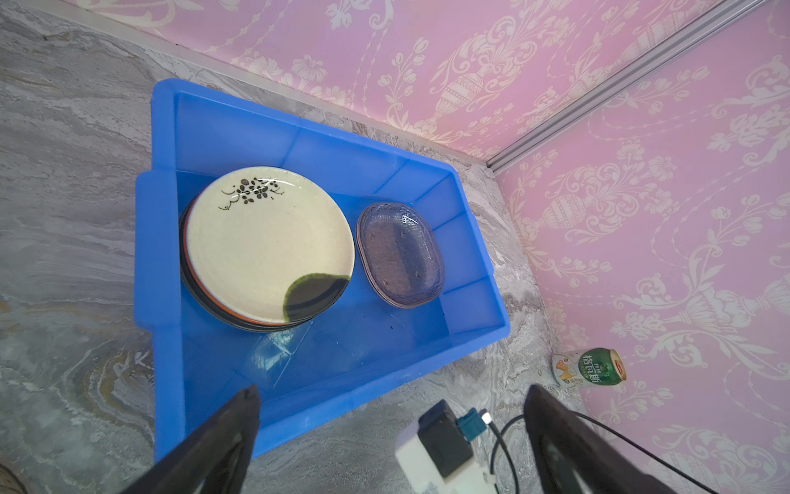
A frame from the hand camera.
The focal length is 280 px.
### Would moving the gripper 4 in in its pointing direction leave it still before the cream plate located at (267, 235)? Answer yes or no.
yes

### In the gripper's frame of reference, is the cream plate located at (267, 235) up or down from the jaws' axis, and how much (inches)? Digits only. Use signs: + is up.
-1.2

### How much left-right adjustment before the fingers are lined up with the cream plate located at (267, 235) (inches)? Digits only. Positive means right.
-4.7

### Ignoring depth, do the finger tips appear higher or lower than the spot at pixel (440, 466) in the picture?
higher

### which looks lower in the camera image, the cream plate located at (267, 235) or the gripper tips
the gripper tips

